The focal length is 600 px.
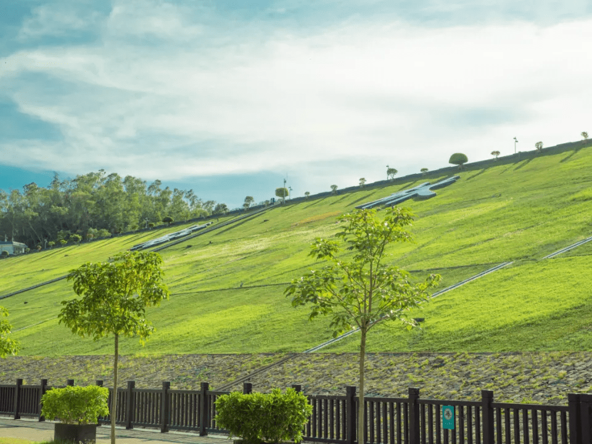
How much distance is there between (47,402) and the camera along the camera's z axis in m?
16.1

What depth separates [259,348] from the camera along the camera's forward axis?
33183mm

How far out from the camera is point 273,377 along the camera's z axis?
90.0ft

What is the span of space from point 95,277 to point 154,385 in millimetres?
17451

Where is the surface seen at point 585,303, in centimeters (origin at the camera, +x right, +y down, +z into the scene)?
(1313, 368, 2726)

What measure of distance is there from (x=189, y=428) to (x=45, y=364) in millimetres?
25814

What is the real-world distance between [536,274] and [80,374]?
27.3 metres

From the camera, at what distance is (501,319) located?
28.3 metres

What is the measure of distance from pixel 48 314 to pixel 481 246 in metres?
42.0

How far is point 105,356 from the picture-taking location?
127 ft

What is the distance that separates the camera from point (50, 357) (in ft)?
139

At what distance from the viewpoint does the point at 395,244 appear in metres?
53.7

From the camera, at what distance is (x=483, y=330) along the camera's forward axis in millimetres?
27475

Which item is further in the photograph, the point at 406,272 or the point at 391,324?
the point at 391,324

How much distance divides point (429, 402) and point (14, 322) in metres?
57.1

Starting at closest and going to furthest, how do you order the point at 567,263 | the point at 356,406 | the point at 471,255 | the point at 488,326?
the point at 356,406 < the point at 488,326 < the point at 567,263 < the point at 471,255

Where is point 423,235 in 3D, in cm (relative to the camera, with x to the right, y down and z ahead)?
(1198, 130, 5648)

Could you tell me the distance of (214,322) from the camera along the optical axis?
42.4 metres

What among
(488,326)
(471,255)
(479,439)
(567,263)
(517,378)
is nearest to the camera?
(479,439)

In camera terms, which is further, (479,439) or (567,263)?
(567,263)

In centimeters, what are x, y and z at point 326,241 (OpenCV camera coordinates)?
(66, 42, 1307)

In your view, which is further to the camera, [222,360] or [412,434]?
[222,360]

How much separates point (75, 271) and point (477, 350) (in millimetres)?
16883
